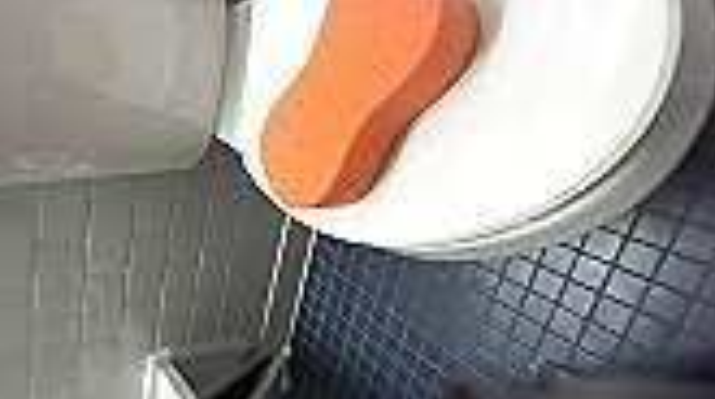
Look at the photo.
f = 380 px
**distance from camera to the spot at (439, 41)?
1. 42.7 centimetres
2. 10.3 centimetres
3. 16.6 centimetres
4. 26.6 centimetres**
4

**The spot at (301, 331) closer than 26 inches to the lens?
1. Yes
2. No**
2

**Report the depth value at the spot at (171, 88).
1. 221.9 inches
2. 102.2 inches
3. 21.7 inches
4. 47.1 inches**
3

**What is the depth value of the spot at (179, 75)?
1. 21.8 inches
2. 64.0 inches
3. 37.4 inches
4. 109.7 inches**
1

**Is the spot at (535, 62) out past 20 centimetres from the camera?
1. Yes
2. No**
1

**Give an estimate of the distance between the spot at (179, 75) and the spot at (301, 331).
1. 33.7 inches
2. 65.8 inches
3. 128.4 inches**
1

